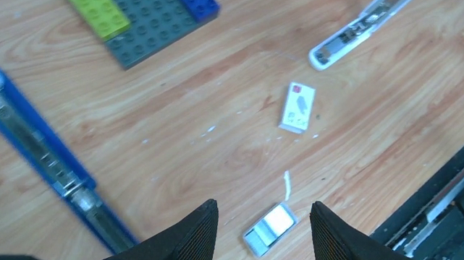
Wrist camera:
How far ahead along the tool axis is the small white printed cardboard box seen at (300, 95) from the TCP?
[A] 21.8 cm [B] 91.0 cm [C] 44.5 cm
A
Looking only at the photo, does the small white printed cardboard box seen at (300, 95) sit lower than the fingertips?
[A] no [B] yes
A
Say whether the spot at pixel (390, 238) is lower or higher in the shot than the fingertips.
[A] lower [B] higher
A
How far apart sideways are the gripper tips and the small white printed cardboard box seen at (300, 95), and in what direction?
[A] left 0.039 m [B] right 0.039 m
B
